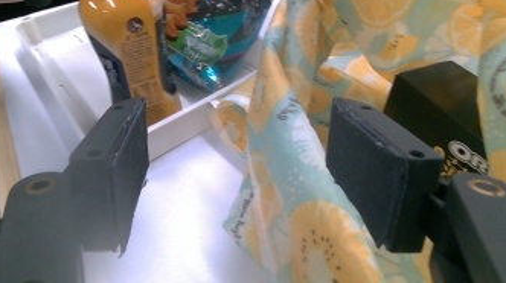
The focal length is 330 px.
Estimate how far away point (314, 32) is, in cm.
20.6
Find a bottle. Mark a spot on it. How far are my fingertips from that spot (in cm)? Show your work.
Where the fingertips would meet: pixel (234, 119), depth ~ 11.2 cm
Bottle: pixel (119, 5), depth ~ 21.8 cm
Ahead = object depth - fingertip depth = 21.8 - 11.2 = 10.6 cm
Right of the fingertips ~ -6.7 cm
Down from the fingertips ~ -6.9 cm
Total distance = sqrt(ahead**2 + right**2 + down**2) = sqrt(10.6**2 + (-6.7)**2 + (-6.9)**2) = 14.3 cm
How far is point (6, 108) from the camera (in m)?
0.360
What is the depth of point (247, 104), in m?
0.241
